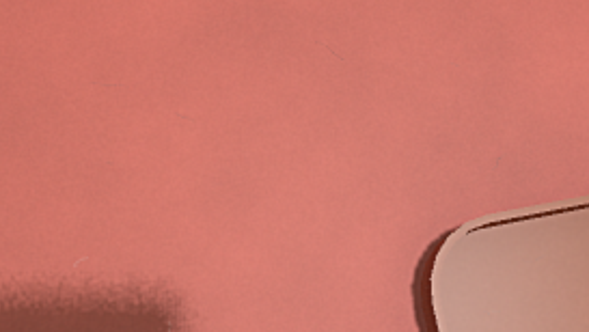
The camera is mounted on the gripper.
How far away does the point at [374, 57] sit from the point where this was shot? Give it in inches. Leave out the unit.
Answer:
7.6
Let me know the depth of the point at [503, 320]. Give it in inches. Leave out the unit.
Answer:
6.8
Depth to the point at [46, 177], please. Give it in inches. Leave out the unit.
Answer:
7.2
Give me the range from the camera to the point at [339, 63]. Give it in inches. Leave out the unit.
Answer:
7.6
Say the depth of the point at [22, 121]. Give it in inches. Leave out the unit.
Answer:
7.4
how far away is the point at [583, 113] from the point at [22, 302]
Give it in inches. Leave out the unit.
Answer:
6.2
